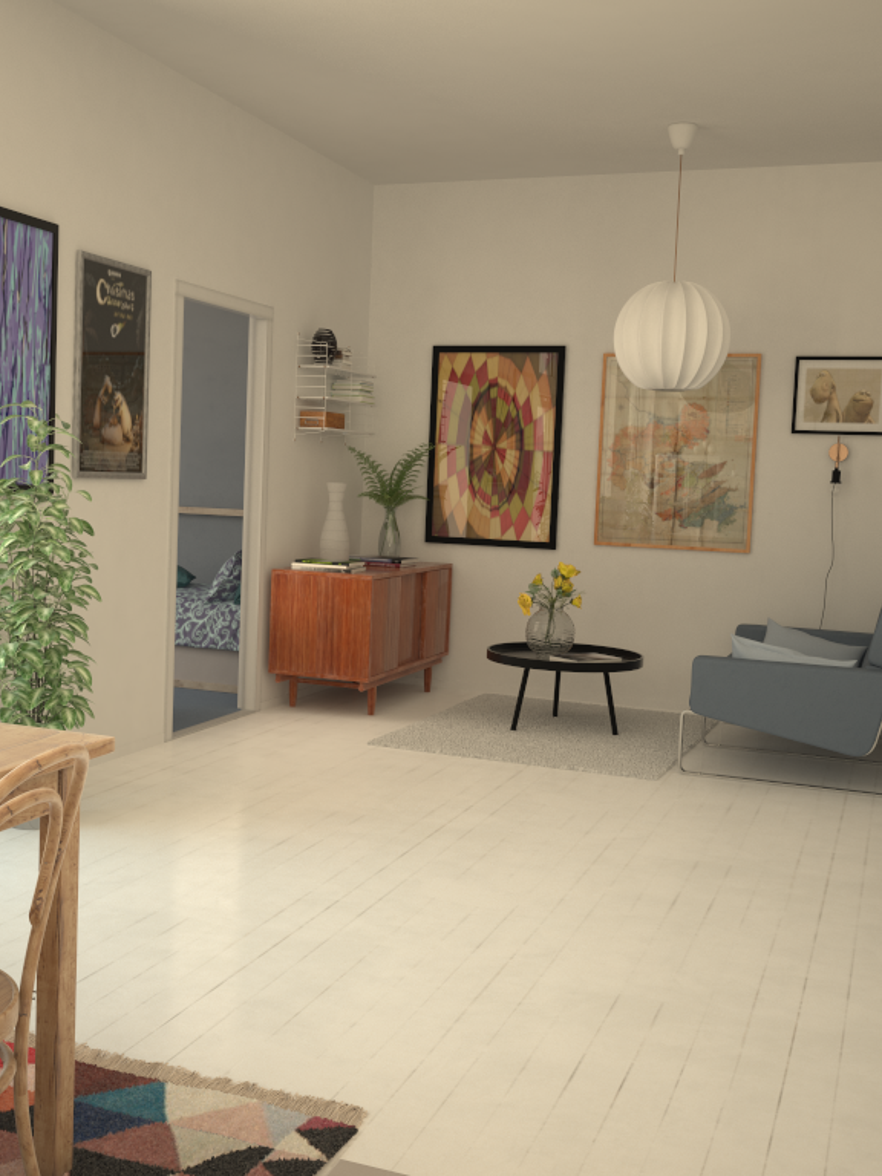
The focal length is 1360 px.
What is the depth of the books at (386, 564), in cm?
747.9
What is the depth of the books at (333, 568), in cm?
691.3
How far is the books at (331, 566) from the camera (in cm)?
691.5
